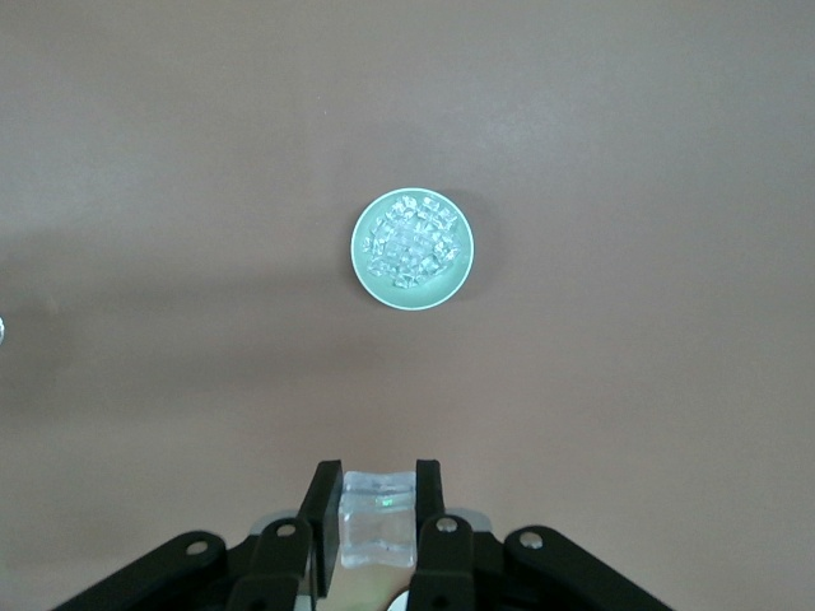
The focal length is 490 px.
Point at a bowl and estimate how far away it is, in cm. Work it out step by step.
Position in the image: (428, 295)
Opposite edges: (412, 187), (412, 309)
Apparent size = 309 - 187 = 122 px
Physical size ≈ 13.6 cm
Distance = focal length * physical size / apparent size = 490 * 13.6 / 122 = 54.6 cm
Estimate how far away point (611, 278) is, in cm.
59.1
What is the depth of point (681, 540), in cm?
67.3
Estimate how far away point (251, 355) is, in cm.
62.5
